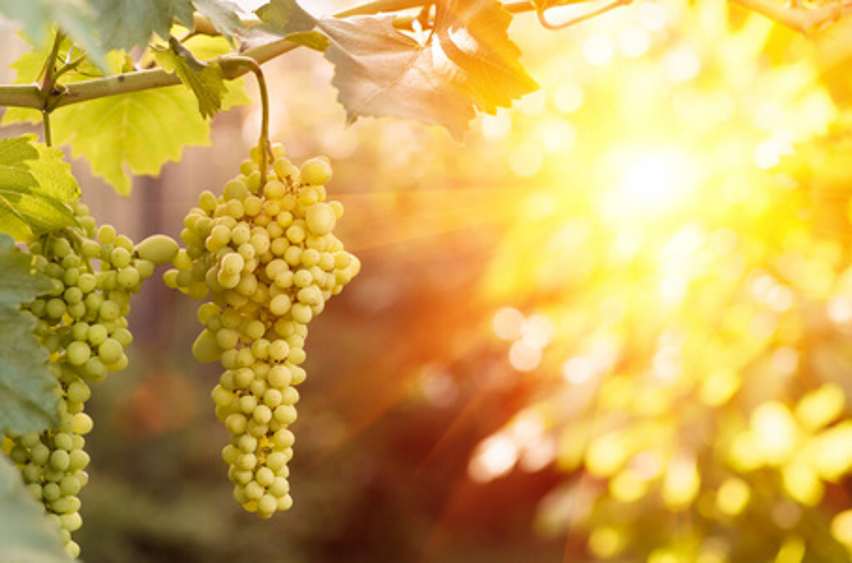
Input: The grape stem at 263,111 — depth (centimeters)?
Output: 64.6
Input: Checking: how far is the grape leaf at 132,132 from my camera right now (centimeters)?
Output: 84.8
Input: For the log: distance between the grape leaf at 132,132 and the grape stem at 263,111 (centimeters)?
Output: 23.0
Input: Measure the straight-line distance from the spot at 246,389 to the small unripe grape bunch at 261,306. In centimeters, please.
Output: 4.2
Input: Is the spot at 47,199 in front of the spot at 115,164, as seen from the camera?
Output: Yes
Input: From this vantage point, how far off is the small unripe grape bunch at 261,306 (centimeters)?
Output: 66.8
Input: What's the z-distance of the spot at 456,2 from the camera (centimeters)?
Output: 65.8
